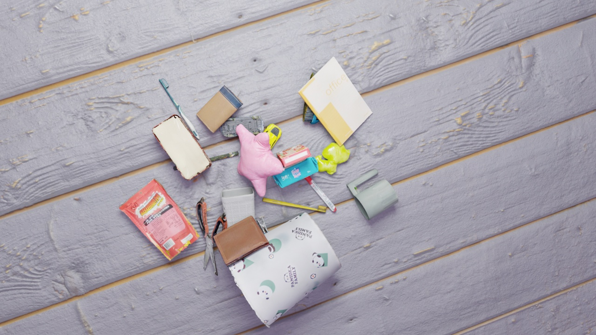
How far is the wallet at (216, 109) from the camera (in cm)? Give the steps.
Opposite edges: (234, 94), (204, 124)
Real size ≈ 11.5 cm
Apparent size = √((234 - 204)² + (124 - 94)²) = 42 px
Focal length ≈ 430 px
Distance from the camera = focal length × real size / apparent size = 430 × 11.5 / 42 = 117.7 cm
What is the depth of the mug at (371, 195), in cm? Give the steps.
Opposite edges: (362, 175), (383, 210)
Real size ≈ 12.1 cm
Apparent size = √((383 - 362)² + (210 - 175)²) = 41 px
Distance from the camera = focal length × real size / apparent size = 430 × 12.1 / 41 = 126.9 cm
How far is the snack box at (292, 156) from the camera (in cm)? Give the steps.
Opposite edges: (280, 161), (308, 148)
Real size ≈ 8.3 cm
Apparent size = √((308 - 280)² + (161 - 148)²) = 31 px
Distance from the camera = focal length × real size / apparent size = 430 × 8.3 / 31 = 115.1 cm
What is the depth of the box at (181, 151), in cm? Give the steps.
Opposite edges: (163, 121), (199, 174)
Real size ≈ 17.2 cm
Apparent size = √((199 - 163)² + (174 - 121)²) = 64 px
Distance from the camera = focal length × real size / apparent size = 430 × 17.2 / 64 = 115.6 cm
